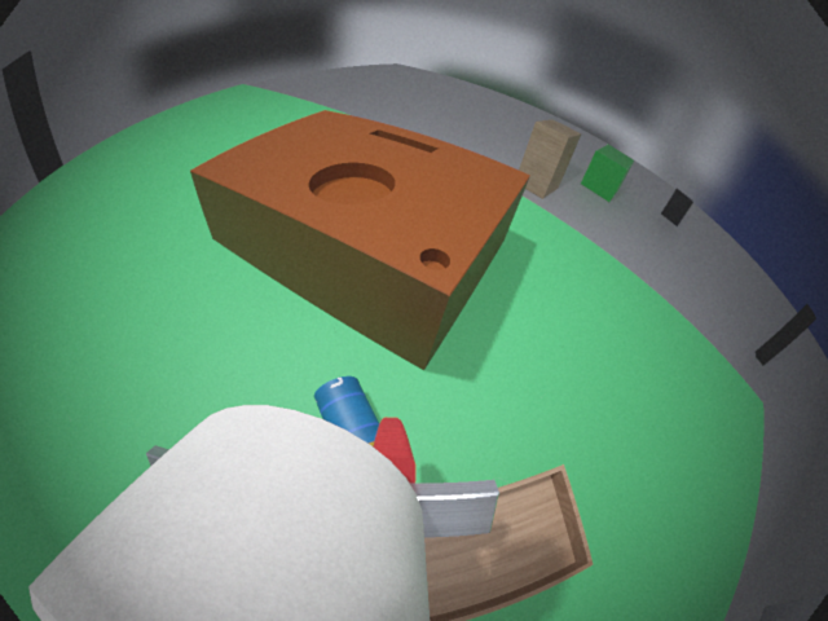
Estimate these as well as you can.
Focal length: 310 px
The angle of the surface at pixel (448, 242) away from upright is 90°.
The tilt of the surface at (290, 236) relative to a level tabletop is 90°.
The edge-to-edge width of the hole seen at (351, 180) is 2 inches.
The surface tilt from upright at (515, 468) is 90°.
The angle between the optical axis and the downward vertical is 38°.
